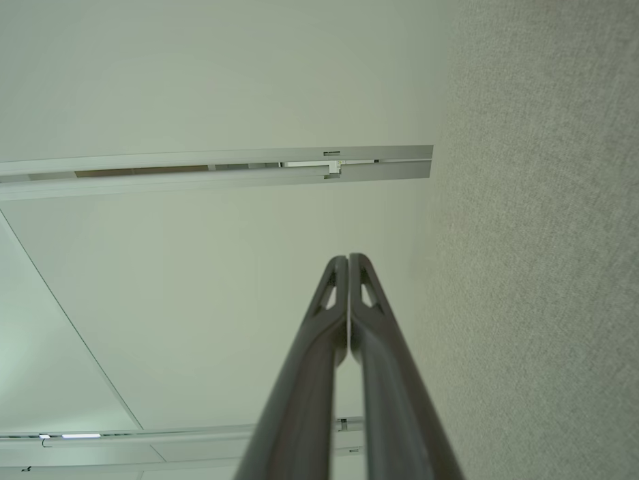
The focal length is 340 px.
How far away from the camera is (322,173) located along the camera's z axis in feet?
2.407

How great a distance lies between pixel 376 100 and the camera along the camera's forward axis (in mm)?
652

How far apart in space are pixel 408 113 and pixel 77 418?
4.891ft

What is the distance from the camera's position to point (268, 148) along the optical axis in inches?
27.94

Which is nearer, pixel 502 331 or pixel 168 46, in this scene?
pixel 502 331

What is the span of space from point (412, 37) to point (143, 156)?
1.887 feet

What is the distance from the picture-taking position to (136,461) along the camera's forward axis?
4.587 ft

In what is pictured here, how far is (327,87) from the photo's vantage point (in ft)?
2.102

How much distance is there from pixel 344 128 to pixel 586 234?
57.6 cm

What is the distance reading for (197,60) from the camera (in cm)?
61.9

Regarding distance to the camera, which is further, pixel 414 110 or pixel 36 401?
pixel 36 401

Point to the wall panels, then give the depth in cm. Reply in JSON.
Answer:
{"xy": [174, 81], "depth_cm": 63.9}

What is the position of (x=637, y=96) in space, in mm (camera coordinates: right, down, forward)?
(132, -60, 127)

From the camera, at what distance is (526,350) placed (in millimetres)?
213

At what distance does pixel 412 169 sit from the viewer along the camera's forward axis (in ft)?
2.404

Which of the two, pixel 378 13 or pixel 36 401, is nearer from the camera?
pixel 378 13

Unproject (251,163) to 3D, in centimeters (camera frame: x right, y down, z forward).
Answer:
(-14.5, -16.6, 73.4)

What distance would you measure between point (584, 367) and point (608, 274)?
5.3 centimetres
